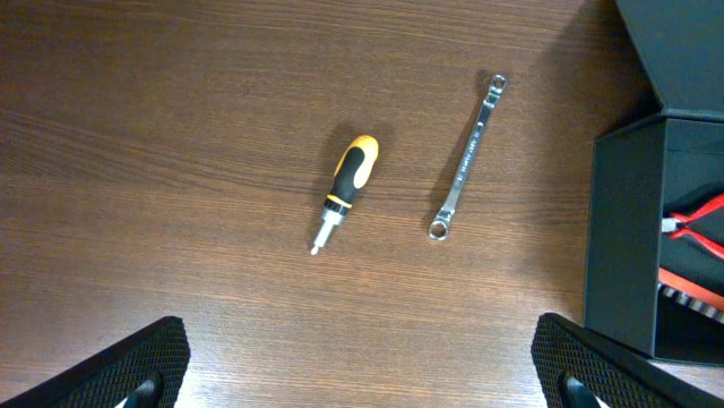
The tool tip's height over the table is 25cm.
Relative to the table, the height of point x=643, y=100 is 0cm.
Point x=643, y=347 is 7cm above the table.
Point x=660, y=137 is 7cm above the table.
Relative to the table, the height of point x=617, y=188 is 3cm.
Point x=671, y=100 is 8cm above the table.
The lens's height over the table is 35cm.
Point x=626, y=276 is 5cm above the table.
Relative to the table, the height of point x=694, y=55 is 5cm.
